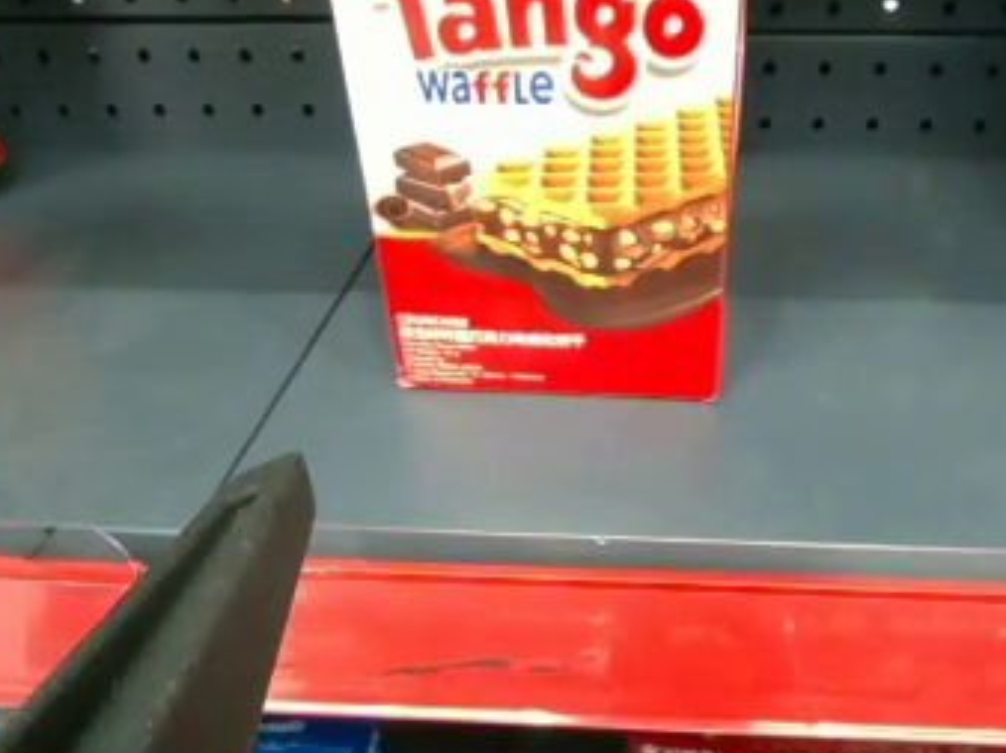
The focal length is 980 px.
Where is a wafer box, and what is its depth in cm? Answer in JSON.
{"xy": [546, 93], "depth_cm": 25.6}
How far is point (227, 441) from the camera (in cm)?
28.7
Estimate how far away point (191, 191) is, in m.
0.448
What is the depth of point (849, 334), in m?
0.335
